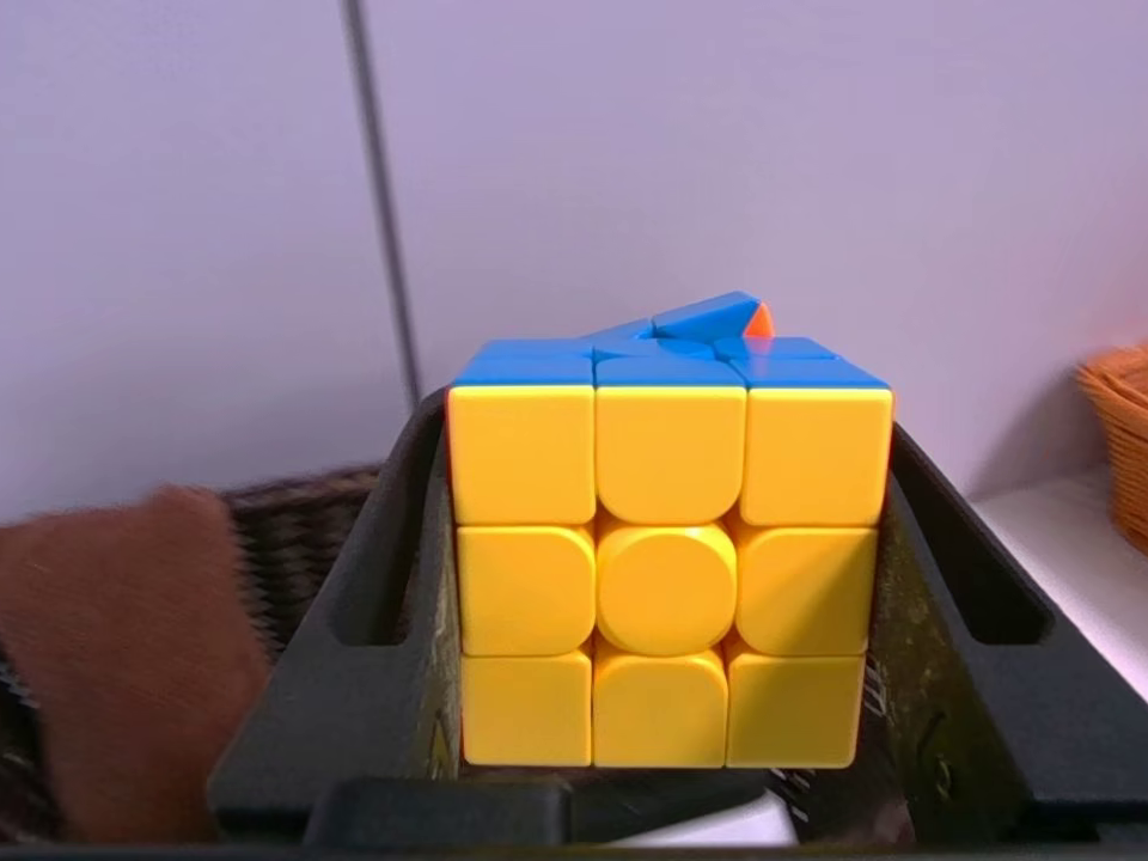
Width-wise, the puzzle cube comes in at 2.1 centimeters.
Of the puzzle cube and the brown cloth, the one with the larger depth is the brown cloth.
